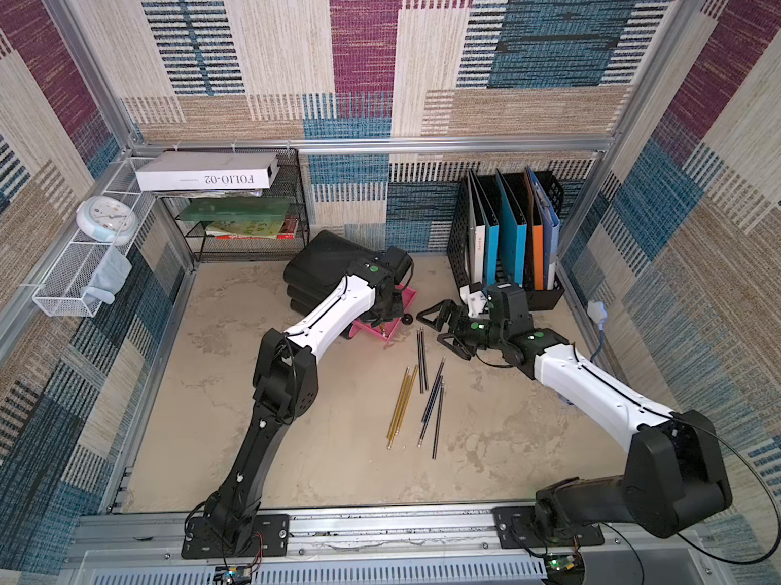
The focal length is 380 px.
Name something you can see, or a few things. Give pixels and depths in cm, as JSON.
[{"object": "white round clock", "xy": [116, 219], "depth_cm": 77.4}, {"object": "black plastic file organizer", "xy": [500, 231], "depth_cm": 87.2}, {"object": "white folio box", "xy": [204, 175], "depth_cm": 79.8}, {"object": "green book", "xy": [272, 210], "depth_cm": 101.7}, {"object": "black mesh shelf rack", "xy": [270, 225], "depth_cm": 103.8}]
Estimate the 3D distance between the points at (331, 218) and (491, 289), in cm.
61.4
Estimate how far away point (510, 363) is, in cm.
64.7
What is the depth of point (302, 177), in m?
1.023
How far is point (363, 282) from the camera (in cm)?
68.8
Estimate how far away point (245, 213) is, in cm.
95.4
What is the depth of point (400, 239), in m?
1.232
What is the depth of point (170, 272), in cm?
116.3
